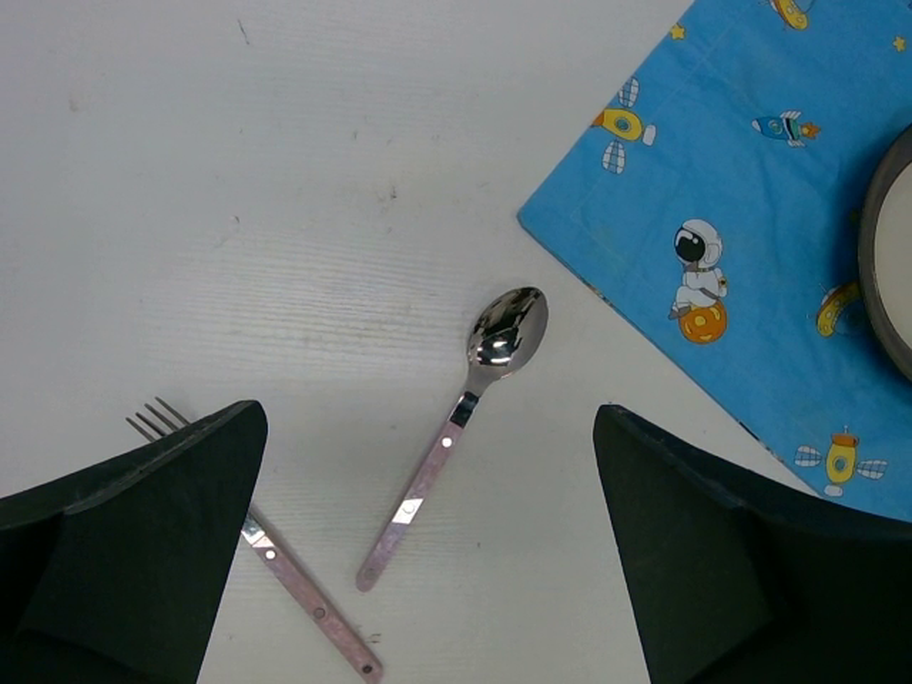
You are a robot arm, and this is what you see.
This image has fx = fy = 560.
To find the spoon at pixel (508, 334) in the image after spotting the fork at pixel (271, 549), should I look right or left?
right
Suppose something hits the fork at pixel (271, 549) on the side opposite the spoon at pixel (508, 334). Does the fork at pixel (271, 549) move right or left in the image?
right
